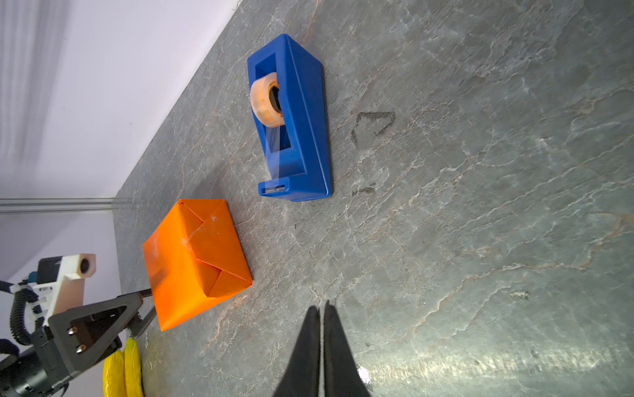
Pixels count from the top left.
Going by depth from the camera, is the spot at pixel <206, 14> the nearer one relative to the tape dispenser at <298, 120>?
nope
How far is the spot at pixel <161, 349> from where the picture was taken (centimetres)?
50.8 centimetres
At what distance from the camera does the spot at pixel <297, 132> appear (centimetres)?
21.6 centimetres
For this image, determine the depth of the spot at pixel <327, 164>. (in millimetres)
246 millimetres
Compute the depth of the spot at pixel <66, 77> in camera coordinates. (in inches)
15.9 inches
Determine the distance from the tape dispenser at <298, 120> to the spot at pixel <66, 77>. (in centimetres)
49.3 centimetres
